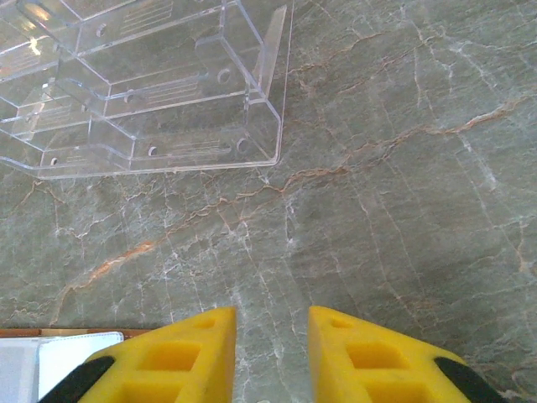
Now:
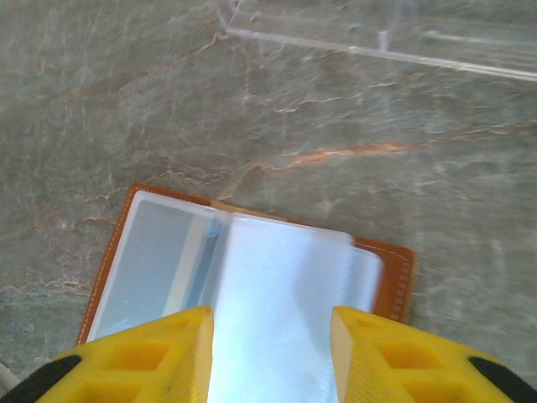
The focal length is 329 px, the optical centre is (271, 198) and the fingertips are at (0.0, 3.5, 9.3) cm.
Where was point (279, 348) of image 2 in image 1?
out of view
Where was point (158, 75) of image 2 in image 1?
[1, 228]
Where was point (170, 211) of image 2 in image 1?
[10, 350]
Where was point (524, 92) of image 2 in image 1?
[213, 178]
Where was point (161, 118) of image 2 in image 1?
[6, 265]
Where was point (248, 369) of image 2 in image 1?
out of view
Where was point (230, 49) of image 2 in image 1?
[43, 192]
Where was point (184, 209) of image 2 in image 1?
[19, 345]
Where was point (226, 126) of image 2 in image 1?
[48, 259]
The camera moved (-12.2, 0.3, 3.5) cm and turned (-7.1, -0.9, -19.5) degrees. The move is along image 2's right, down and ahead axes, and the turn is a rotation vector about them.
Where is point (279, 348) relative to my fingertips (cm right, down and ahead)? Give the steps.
Same point in image 1: out of view, so can't triangulate
Depth by eye ≈ 13.7 cm
Right of the camera = (x − centre x) × depth / focal length = (279 − 271) × 13.7 / 329 = 0.3 cm
Down from the camera = (y − centre y) × depth / focal length = (348 − 198) × 13.7 / 329 = 6.2 cm
From the fingertips = (right, down, depth) − fingertips = (0.3, 6.2, 13.7) − (0.0, 3.5, 9.3) = (0.3, 2.7, 4.4) cm
Is that point where the fingertips would close? no
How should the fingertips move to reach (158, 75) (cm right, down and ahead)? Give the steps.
Same point in image 1: (1, 228)
Lens distortion: small
Corrected for the turn = (1, 228) rotated by (7.1, 0.9, 19.5) degrees = (18, 97)
Shift in x = 18 − 158 = -140 px
Pixels from centre = 18 − 271 = -253 px
Depth = (focal length × move right − pixels from centre × move ahead) / shift = (329 × (-12.2) − (-253) × 3.5) / (-140) = (-4013.8 − (-885.5)) / (-140) = -3128.3 / (-140) = 22.3 cm
Right of the camera ≈ -7.8 cm
Down from the camera ≈ -8.4 cm
From the fingertips = (right, down, depth) − fingertips = (-7.8, -8.4, 22.3) − (0.0, 3.5, 9.3) = (-7.8, -11.9, 13.0) cm
Is that point where the fingertips would close? no
